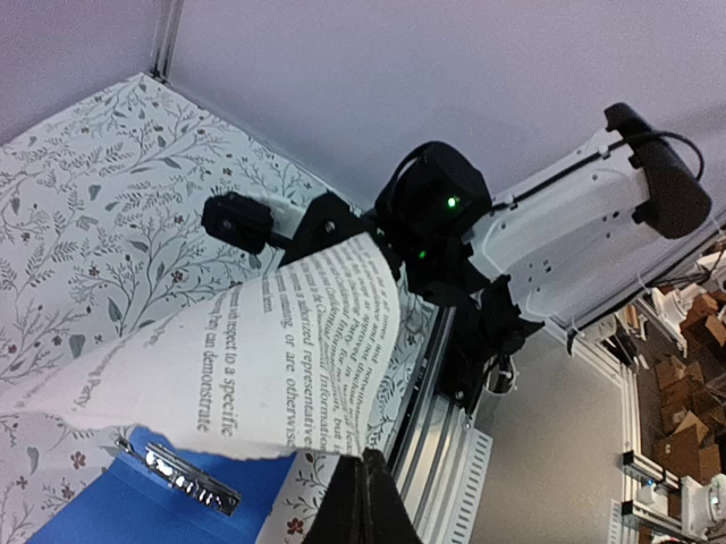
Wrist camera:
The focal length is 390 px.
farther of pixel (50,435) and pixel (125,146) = pixel (125,146)
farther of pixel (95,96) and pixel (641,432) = pixel (641,432)
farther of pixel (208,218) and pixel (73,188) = pixel (73,188)
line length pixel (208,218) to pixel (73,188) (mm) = 327
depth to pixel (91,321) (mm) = 354
